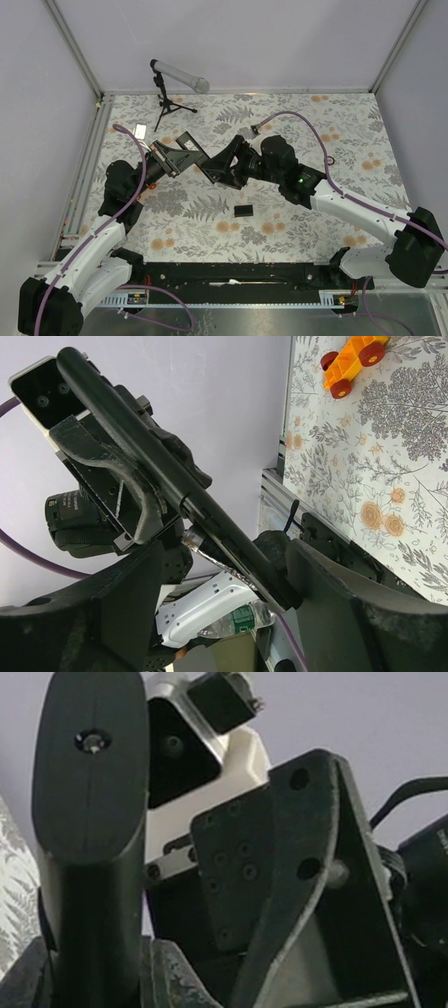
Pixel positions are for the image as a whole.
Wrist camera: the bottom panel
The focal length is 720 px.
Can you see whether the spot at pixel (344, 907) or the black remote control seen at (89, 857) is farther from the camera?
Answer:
spot at pixel (344, 907)
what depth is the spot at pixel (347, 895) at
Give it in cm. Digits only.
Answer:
21.8
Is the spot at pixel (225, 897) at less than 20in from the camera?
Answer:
yes
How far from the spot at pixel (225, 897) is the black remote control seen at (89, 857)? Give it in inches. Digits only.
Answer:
6.7
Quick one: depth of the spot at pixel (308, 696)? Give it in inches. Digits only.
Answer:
32.6
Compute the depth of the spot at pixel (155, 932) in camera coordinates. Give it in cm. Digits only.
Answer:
27.9
